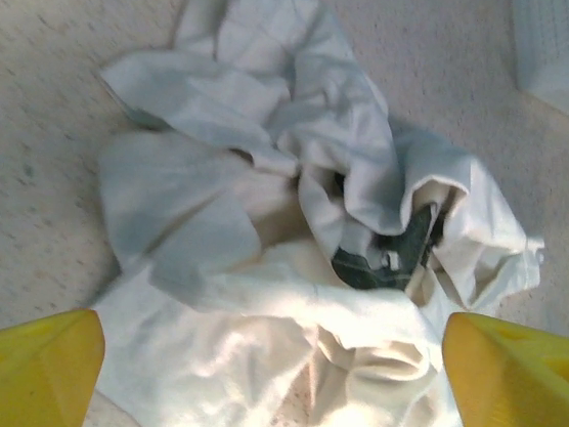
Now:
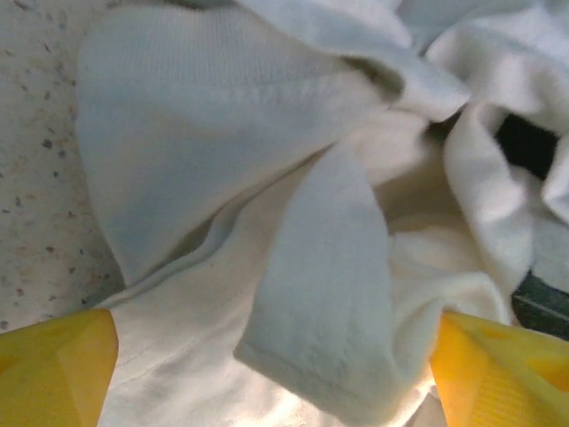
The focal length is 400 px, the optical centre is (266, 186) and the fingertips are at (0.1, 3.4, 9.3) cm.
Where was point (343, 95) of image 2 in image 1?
[229, 166]
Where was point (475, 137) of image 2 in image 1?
[308, 182]
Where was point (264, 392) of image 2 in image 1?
[207, 340]
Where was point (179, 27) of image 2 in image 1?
[147, 140]
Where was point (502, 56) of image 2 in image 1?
[308, 141]
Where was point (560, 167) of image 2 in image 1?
[348, 192]
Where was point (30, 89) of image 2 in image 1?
[70, 177]
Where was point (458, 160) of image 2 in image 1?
[302, 195]
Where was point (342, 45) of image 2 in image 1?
[224, 143]
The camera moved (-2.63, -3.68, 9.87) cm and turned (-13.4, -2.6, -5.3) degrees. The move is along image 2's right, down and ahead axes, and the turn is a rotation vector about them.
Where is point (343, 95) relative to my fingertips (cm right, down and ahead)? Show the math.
Match in image 1: (229, 166)
Lens distortion: small
With the camera's turn undone = (229, 166) rotated by (13.4, 2.6, 5.3) degrees = (253, 67)
Shift in x = 253 - 343 = -90 px
Pixels from centre = 253 - 266 = -13 px
Depth = (focal length * move right - pixels from centre * move ahead) / shift = (400 * (-2.63) - (-13) * 9.87) / (-90) = (-1052 - (-128.31)) / (-90) = -923.69 / (-90) = 10.3 cm
Right of the camera = (x - centre x) * depth / focal length = (343 - 266) * 10.3 / 400 = 2.0 cm
Down from the camera = (y - centre y) * depth / focal length = (95 - 186) * 10.3 / 400 = -2.3 cm
Offset = (right, down, depth) - fingertips = (2.0, -2.3, 10.3) - (0.1, 3.4, 9.3) = (1.9, -5.7, 1.0) cm
Between the fingers? no
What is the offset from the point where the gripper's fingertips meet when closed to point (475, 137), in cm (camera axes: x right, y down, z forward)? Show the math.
Match in image 1: (308, 182)
Lens distortion: small
With the camera's turn undone = (308, 182) rotated by (13.4, 2.6, 5.3) degrees = (333, 91)
Shift in x = 333 - 475 = -142 px
Pixels from centre = 333 - 266 = 67 px
Depth = (focal length * move right - pixels from centre * move ahead) / shift = (400 * (-2.63) - 67 * 9.87) / (-142) = (-1052 - 661.29) / (-142) = -1713.29 / (-142) = 12.1 cm
Right of the camera = (x - centre x) * depth / focal length = (475 - 266) * 12.1 / 400 = 6.3 cm
Down from the camera = (y - centre y) * depth / focal length = (137 - 186) * 12.1 / 400 = -1.5 cm
Offset = (right, down, depth) - fingertips = (6.3, -1.5, 12.1) - (0.1, 3.4, 9.3) = (6.2, -4.9, 2.8) cm
Between the fingers? no
